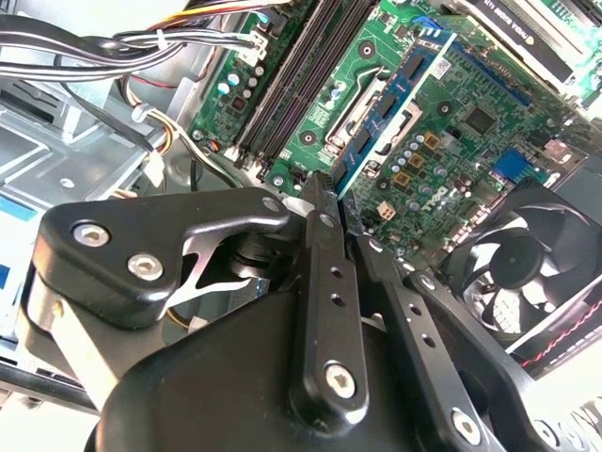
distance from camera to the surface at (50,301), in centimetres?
7.5 cm.
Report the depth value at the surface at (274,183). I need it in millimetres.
306 mm.
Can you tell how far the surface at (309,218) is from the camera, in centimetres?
12.7 cm.
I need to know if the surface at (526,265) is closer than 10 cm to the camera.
No.
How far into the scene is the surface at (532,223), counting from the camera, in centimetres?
23.9 cm.
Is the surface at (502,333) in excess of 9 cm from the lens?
Yes.
